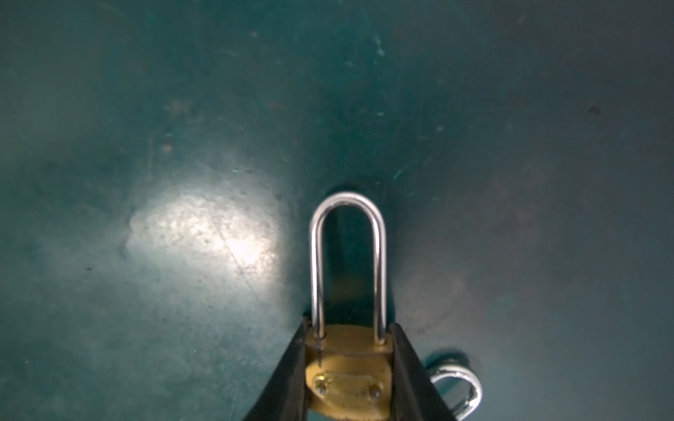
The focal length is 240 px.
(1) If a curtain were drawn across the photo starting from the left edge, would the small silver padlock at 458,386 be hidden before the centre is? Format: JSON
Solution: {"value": "no"}
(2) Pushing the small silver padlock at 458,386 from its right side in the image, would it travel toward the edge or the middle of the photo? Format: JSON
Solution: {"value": "the middle"}
